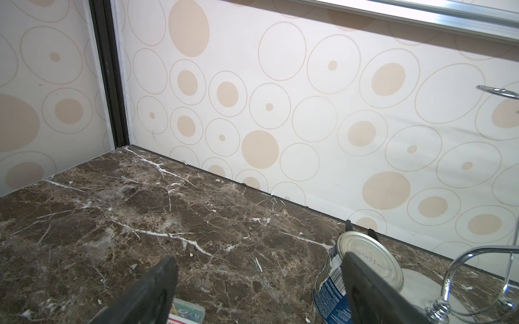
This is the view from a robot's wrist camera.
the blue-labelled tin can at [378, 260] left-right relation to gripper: right
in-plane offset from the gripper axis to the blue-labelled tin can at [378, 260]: 6.4 in to the right, then 5.4 in down
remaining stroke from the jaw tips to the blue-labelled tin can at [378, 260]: 4.1 in
